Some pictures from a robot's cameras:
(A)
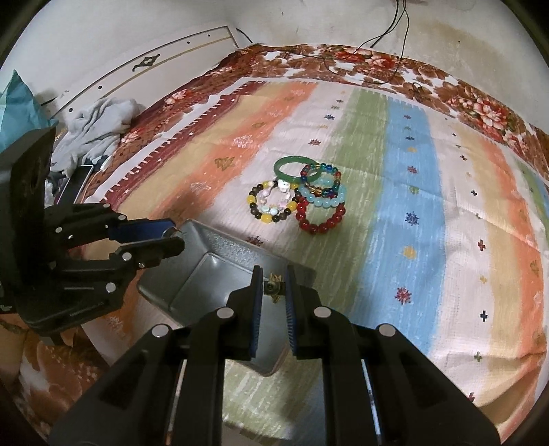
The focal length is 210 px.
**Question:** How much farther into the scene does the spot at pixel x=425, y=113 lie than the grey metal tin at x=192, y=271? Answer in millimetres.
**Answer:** Approx. 202 mm

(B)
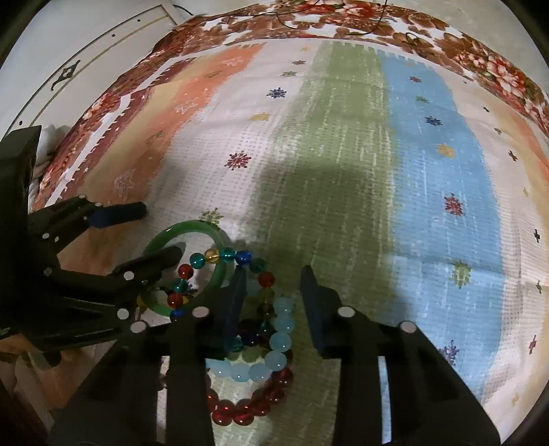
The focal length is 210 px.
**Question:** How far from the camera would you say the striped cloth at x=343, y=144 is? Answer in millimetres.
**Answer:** Approx. 167 mm

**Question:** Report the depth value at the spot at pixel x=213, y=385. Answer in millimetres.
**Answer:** Approx. 98 mm

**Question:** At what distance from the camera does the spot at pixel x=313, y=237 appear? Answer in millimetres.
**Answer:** Approx. 135 mm

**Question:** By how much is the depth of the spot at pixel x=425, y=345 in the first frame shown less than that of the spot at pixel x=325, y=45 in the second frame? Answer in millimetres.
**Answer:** 130 mm

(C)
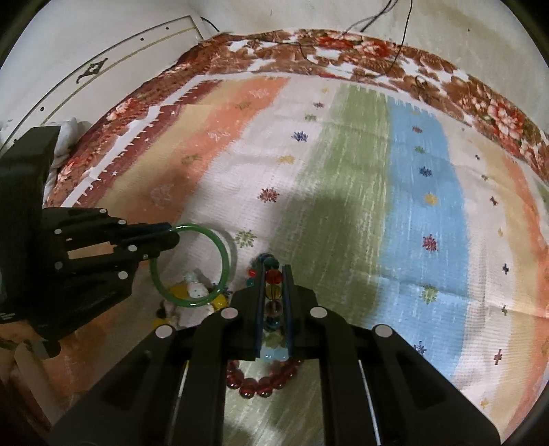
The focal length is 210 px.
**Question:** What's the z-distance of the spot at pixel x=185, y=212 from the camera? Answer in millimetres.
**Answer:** Approx. 229 mm

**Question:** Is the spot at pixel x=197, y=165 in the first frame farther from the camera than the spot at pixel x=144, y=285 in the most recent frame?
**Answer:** Yep

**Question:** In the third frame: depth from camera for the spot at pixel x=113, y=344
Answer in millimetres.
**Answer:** Approx. 142 mm

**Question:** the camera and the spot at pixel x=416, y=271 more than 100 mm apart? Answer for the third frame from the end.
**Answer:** Yep

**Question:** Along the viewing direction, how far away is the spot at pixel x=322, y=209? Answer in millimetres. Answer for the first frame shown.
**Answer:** Approx. 279 mm

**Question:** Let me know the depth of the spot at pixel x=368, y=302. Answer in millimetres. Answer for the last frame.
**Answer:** Approx. 161 mm

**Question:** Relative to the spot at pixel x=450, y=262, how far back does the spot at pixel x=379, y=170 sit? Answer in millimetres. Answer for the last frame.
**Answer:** Approx. 77 mm

